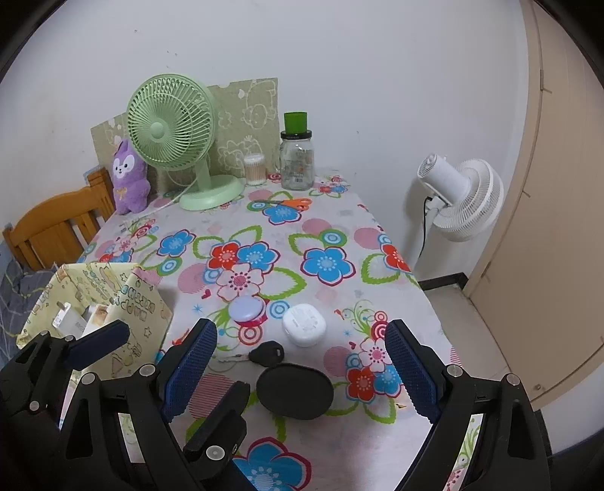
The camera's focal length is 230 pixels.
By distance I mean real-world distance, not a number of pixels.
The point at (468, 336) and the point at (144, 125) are 1503 millimeters apart.
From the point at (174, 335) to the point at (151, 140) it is 364 millimeters.
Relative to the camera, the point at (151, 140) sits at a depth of 341 millimeters.
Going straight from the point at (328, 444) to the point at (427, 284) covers 1221 millimeters.
